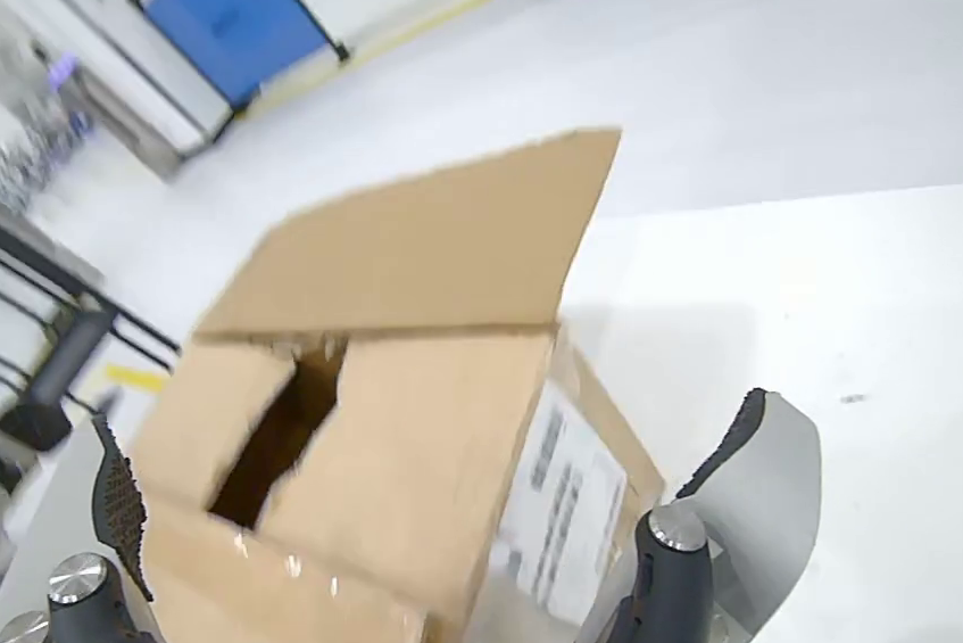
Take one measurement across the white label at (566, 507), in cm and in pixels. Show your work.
True size ≈ 7.4 cm
Endpoints: (537, 603), (592, 426)
Size in the image = √((592 - 537)² + (603 - 426)²) = 185 px
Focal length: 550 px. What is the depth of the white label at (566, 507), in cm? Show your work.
Depth = focal length × true size / size in the image = 550 × 7.4 / 185 = 22.0 cm
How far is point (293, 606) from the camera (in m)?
0.22
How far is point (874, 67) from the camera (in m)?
1.17
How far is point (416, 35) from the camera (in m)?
3.02
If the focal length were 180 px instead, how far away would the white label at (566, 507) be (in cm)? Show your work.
Depth = focal length × true size / size in the image = 180 × 7.4 / 185 = 7.2 cm
